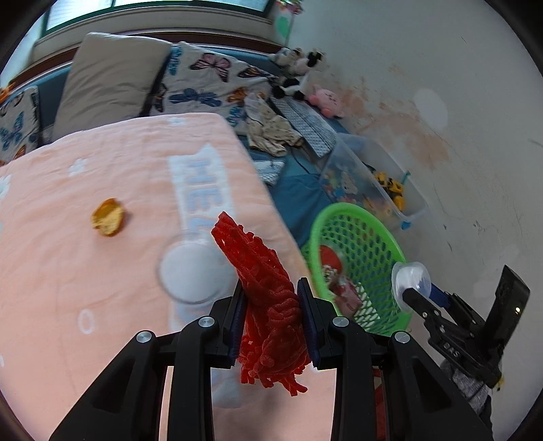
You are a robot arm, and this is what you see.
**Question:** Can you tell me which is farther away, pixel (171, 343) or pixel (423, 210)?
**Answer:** pixel (423, 210)

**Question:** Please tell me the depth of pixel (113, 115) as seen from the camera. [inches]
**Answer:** 24

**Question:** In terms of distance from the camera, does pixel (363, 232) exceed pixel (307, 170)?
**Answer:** No.

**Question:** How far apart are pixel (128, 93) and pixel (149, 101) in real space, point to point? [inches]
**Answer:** 5

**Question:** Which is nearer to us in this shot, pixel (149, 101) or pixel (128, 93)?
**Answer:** pixel (128, 93)

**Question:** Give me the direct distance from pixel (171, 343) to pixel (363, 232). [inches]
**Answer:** 17

